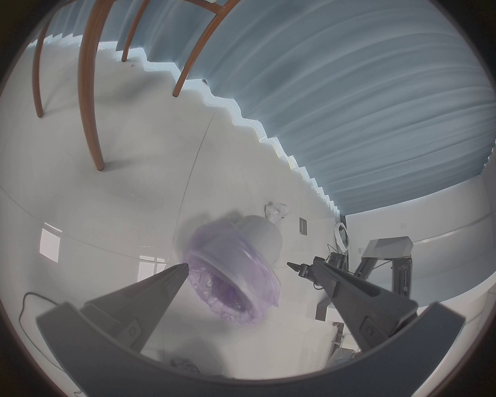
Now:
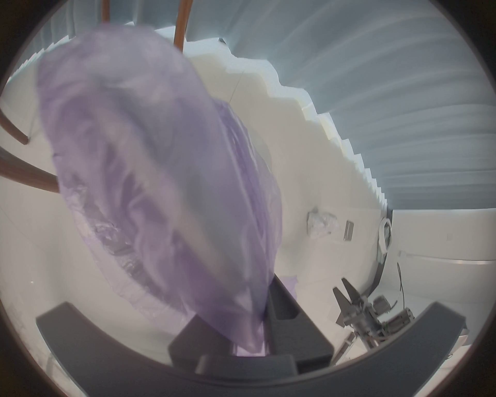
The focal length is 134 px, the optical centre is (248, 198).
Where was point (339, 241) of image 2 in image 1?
[296, 232]
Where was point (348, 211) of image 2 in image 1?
[300, 210]
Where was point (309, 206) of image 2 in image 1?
[265, 201]
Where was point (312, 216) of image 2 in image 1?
[268, 207]
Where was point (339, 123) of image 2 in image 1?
[285, 144]
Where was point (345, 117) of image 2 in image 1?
[288, 139]
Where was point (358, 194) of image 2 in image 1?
[307, 198]
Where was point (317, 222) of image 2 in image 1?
[273, 210]
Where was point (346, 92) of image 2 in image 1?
[287, 121]
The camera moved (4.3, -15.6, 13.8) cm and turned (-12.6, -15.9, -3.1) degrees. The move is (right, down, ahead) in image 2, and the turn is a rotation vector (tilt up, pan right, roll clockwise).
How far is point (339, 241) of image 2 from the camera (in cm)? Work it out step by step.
In image 1: (296, 232)
Lens distortion: too large to triangulate
Estimated depth ≈ 61.3 cm
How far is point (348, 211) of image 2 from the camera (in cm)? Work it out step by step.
In image 1: (300, 210)
Lens distortion: too large to triangulate
Estimated depth ≈ 66.3 cm
